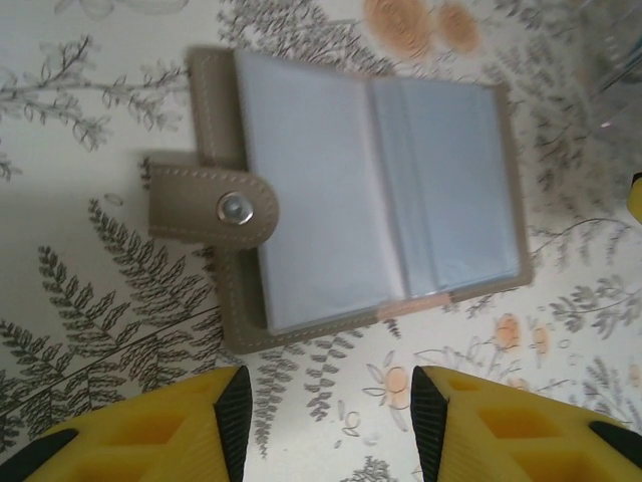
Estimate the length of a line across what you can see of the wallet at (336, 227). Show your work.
Real span: about 10.6 cm
Opposite edges: (314, 64), (351, 329)
Apparent span = sqrt((351 - 314)^2 + (329 - 64)^2) = 268 px
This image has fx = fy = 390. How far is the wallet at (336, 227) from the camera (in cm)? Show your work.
Distance = focal length * real span / apparent span = 390 * 10.6 / 268 = 15.4 cm
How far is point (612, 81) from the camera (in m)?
0.258
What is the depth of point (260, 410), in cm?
12.9
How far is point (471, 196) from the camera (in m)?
0.183
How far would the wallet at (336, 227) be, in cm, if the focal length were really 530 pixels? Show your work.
Distance = focal length * real span / apparent span = 530 * 10.6 / 268 = 21.0 cm
